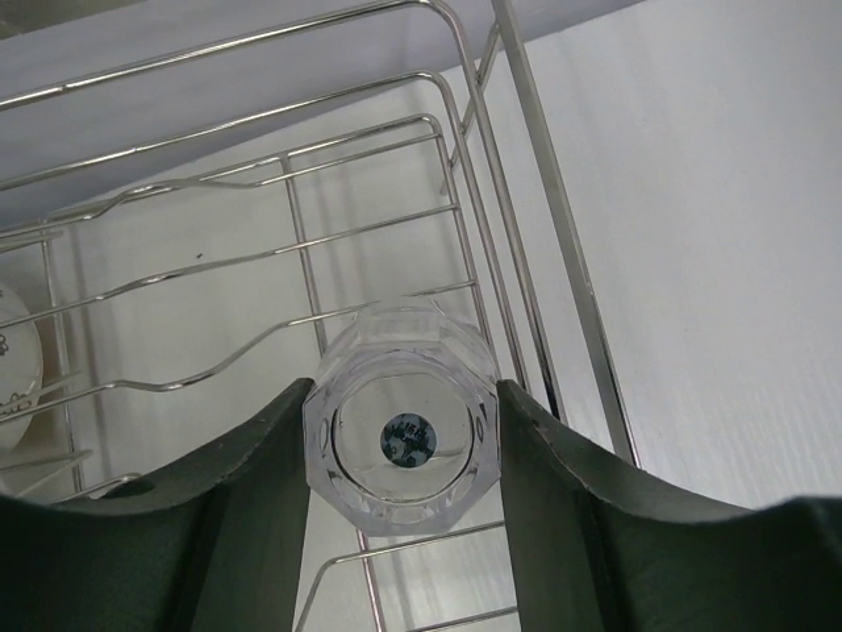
State the distance between the gripper fingertips and the dish rack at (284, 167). (in mm) -> 132 mm
